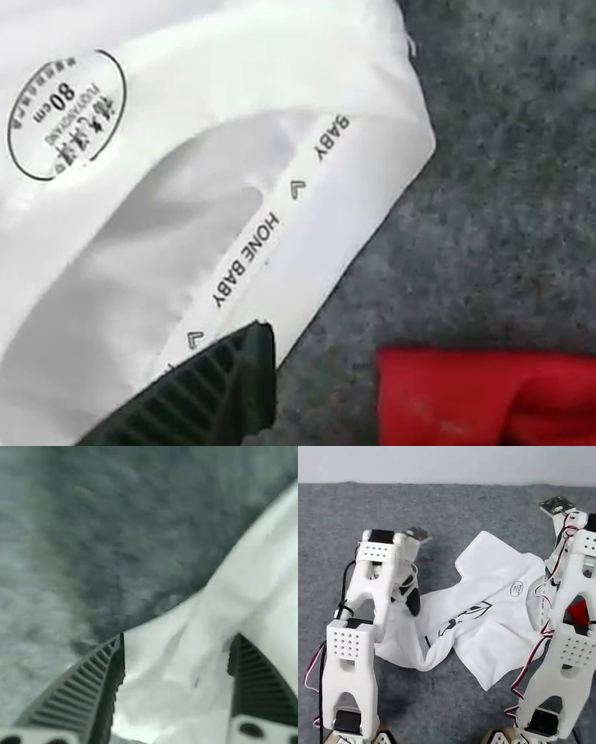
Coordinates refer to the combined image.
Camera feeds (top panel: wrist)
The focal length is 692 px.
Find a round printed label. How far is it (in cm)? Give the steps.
Pixel: (67, 116)
Edge pixels: (9, 141), (125, 83)
Span in pixels = sqrt((125 - 9)^2 + (141 - 83)^2) = 130 px
Actual span ≈ 3.2 cm
Distance from the camera = focal length * actual span / span in pixels = 692 * 3.2 / 130 = 17.0 cm
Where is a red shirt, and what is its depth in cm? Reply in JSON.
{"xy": [501, 405], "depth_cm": 17.5}
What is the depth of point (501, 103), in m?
0.17
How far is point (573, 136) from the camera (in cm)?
17.1
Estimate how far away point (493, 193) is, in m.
0.18
